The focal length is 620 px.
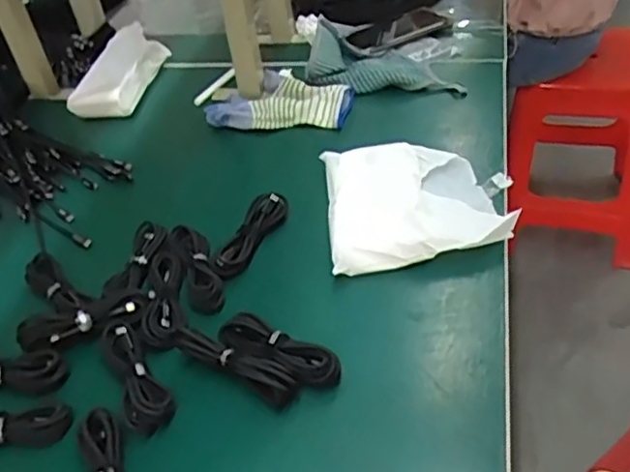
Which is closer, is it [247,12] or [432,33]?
[247,12]

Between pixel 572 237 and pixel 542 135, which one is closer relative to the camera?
pixel 572 237

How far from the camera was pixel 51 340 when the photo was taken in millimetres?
541

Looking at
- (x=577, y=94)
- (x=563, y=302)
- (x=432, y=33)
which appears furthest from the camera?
(x=563, y=302)

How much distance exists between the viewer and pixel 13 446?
0.49m

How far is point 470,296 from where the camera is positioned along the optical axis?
538mm

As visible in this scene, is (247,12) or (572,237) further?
(572,237)

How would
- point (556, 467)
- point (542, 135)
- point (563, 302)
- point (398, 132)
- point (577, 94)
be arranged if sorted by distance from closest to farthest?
1. point (398, 132)
2. point (556, 467)
3. point (577, 94)
4. point (563, 302)
5. point (542, 135)

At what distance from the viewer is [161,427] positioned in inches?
18.74

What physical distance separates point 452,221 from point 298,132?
247 millimetres

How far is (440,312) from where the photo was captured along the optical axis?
0.53 m

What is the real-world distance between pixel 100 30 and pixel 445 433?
34.07 inches

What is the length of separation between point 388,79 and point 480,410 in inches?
19.21

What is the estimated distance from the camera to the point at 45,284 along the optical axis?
60.5 cm

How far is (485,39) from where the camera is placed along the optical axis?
2.954 feet

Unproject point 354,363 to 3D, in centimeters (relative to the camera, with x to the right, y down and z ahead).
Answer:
(3.2, 10.3, 50.2)

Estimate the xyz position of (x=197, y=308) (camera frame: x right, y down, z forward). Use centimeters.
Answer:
(-10.6, 6.5, 56.2)

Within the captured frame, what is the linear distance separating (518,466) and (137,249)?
0.90 meters

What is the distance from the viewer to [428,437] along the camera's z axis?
17.99 inches

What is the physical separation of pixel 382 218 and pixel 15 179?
455mm

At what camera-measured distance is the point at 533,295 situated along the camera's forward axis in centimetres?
153.7

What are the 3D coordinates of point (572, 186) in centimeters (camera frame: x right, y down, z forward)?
(80.1, -15.5, 192.9)

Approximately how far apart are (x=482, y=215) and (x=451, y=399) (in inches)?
8.09
